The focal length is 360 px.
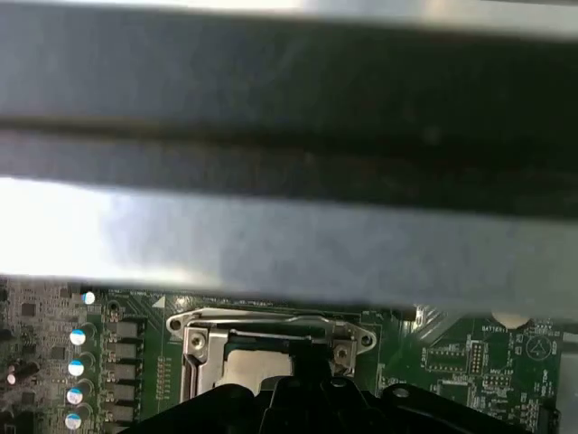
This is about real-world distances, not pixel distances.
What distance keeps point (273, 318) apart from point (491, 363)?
111mm

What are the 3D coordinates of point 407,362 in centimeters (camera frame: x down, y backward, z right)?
(7.0, -17.7, 5.9)

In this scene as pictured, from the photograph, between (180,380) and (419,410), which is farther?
(180,380)

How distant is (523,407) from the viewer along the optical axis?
0.580ft

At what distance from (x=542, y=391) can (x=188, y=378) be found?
0.579 feet

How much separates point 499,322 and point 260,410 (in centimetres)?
12.7

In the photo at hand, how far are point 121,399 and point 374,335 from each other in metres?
0.129

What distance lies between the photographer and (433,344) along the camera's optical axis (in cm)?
17.6

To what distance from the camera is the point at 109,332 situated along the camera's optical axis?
0.178 metres

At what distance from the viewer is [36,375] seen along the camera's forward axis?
18.0cm

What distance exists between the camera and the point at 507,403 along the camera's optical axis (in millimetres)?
177

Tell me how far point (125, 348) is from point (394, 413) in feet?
0.425

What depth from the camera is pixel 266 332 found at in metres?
0.174

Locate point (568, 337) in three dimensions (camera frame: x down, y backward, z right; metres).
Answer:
(0.060, -0.182, 0.144)

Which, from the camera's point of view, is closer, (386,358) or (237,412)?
(237,412)

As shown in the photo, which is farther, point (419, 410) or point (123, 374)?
point (123, 374)

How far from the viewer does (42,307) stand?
179mm

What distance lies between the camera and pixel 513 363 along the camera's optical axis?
0.176 meters

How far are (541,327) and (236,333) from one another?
0.495 ft

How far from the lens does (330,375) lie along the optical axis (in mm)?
123

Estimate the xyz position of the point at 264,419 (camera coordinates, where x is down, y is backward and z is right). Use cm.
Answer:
(5.0, -9.1, -0.6)
